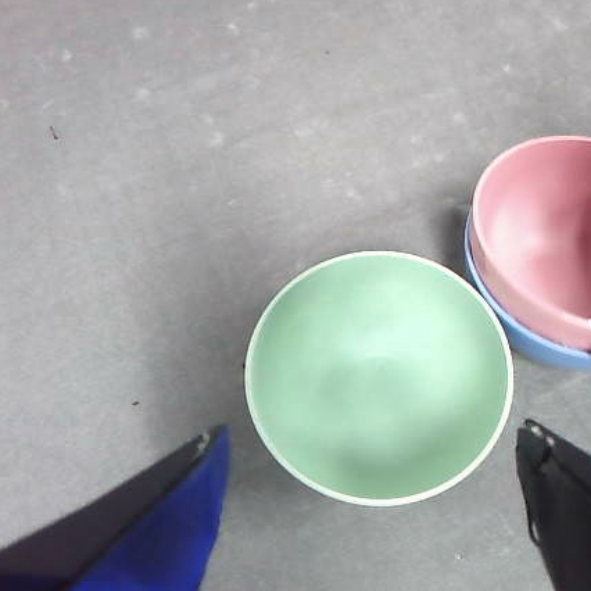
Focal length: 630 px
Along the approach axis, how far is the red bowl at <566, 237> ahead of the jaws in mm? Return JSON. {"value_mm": 328}
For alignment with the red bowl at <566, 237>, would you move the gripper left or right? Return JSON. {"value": "right"}
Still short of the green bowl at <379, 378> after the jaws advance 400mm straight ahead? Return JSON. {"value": false}
